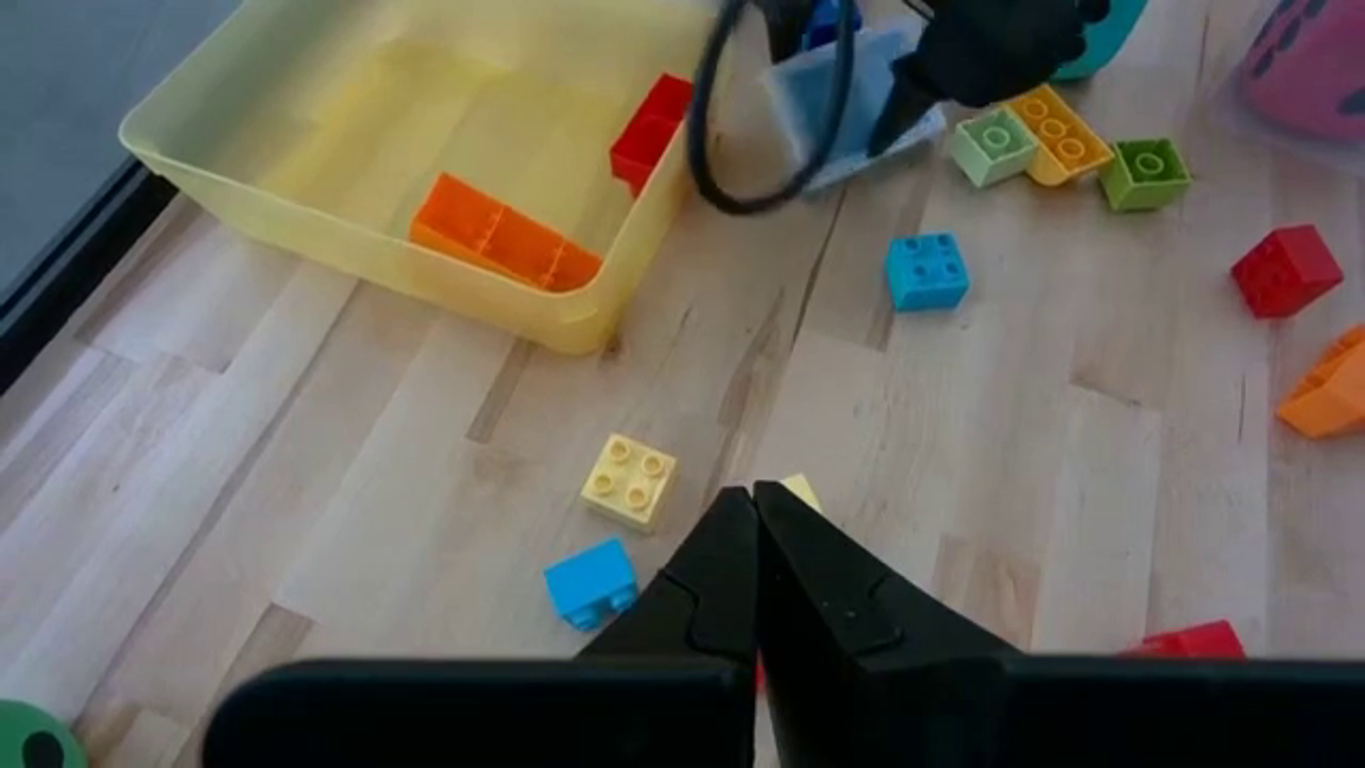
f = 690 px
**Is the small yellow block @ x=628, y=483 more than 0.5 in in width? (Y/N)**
Y

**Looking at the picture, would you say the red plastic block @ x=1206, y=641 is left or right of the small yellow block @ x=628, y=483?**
Right

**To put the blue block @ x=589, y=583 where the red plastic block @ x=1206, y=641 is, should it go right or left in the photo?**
Right

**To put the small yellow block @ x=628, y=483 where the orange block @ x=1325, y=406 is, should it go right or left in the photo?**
Right

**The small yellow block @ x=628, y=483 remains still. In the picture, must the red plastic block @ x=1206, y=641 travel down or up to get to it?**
Up

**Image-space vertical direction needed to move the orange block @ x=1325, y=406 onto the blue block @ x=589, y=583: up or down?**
Down

